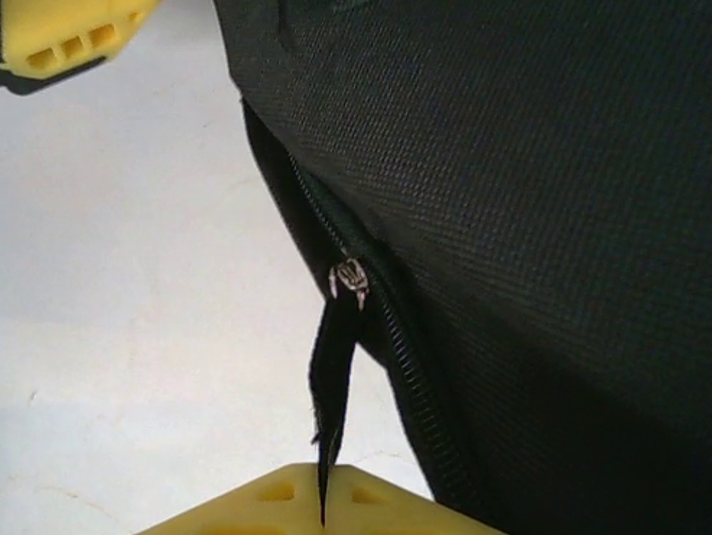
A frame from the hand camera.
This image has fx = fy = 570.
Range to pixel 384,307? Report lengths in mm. Maybe 111 millimeters.
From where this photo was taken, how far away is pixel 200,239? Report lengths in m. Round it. Pixel 200,239 sits about 0.30 meters away.
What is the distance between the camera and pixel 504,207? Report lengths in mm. Roughly 92 millimeters.
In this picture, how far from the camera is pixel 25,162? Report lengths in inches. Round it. I'd say 16 inches.
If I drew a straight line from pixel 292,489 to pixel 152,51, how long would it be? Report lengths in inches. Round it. Estimated: 13 inches.
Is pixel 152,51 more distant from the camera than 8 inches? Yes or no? yes
